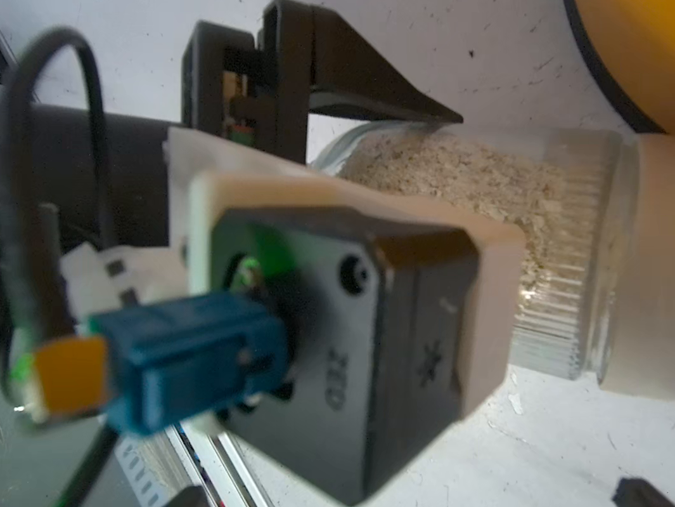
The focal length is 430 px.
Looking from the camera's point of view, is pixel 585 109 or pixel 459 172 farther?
pixel 585 109

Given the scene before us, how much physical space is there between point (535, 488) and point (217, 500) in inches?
9.46

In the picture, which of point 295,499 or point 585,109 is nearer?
point 585,109

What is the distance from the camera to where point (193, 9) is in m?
0.30

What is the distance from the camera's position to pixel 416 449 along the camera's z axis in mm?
67

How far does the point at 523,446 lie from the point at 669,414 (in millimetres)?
65

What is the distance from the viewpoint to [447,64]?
202 mm

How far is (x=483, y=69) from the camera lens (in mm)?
192

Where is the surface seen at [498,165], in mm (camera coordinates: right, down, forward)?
(52, -27, 132)

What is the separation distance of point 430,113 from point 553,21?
0.257 feet

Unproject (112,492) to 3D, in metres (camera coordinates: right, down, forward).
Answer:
(-0.192, 0.196, 0.409)

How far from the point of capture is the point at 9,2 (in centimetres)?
43.8

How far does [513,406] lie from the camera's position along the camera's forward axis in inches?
7.68

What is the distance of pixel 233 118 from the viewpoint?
0.396 feet

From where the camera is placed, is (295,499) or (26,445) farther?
(26,445)

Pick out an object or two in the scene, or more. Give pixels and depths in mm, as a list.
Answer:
- jar (584, 259): 109 mm

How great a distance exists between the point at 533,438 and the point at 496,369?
0.451 ft

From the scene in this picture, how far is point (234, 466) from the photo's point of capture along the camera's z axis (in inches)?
12.55
